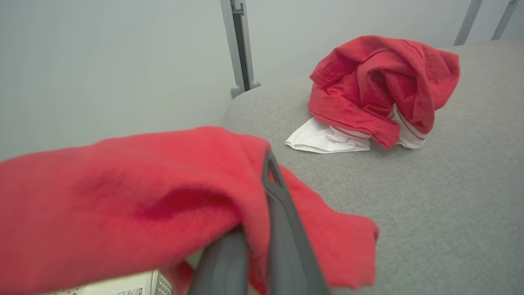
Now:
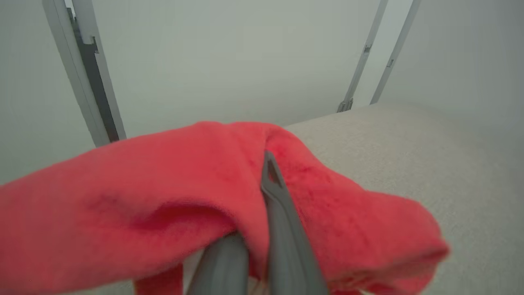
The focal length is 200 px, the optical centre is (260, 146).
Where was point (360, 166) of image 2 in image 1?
hidden
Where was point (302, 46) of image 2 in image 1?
out of view
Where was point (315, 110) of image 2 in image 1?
hidden
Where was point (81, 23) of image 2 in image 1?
out of view
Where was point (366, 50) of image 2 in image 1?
out of view
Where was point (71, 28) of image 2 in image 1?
out of view
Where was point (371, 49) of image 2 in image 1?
out of view
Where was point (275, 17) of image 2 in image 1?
out of view
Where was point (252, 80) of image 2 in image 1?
[347, 28]
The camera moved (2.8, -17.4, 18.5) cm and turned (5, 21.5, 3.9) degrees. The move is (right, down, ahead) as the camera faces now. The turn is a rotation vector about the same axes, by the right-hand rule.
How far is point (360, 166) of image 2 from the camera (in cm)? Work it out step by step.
In image 1: hidden, so can't triangulate
Depth ~ 35.4 cm
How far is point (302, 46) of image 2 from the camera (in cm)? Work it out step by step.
In image 1: out of view, so can't triangulate
Depth ~ 72.7 cm
